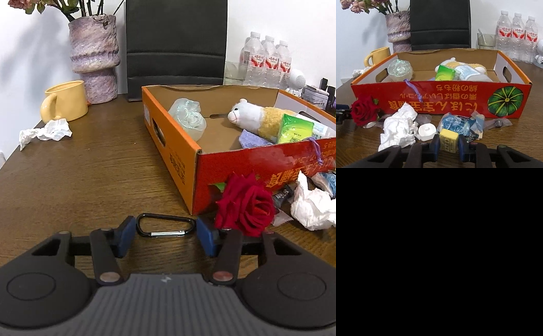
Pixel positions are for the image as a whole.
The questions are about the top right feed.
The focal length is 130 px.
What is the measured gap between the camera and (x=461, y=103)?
198 millimetres

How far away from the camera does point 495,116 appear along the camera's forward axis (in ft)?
0.657

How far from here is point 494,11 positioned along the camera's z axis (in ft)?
1.615

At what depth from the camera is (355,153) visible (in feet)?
0.505

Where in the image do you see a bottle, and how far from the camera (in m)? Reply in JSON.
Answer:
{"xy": [470, 73], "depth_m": 0.211}

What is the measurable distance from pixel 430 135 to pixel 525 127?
16.0cm

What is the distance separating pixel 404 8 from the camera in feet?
1.984

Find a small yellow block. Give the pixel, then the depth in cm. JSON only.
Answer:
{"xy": [449, 140], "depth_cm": 12.2}

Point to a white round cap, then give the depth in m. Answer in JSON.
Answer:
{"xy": [427, 131], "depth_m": 0.181}

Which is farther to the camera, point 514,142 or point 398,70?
point 398,70

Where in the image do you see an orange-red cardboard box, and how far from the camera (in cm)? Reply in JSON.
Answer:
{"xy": [510, 64], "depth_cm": 26.3}

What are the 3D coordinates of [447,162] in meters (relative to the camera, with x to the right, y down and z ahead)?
(0.008, 0.097, 0.141)

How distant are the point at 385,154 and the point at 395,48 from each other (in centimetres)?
61.1

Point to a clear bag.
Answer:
(498,122)

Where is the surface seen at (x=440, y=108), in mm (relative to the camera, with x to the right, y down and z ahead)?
(1, 40, 210)

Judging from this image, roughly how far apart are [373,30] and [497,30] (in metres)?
0.721

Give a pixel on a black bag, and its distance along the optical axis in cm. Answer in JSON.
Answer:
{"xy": [440, 15], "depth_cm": 47.8}

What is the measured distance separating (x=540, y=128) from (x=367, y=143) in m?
0.298

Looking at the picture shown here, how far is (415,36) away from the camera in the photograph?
544 mm

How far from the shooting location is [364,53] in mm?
823

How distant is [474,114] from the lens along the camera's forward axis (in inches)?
7.42

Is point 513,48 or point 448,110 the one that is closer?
point 448,110

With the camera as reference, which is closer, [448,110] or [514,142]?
[514,142]
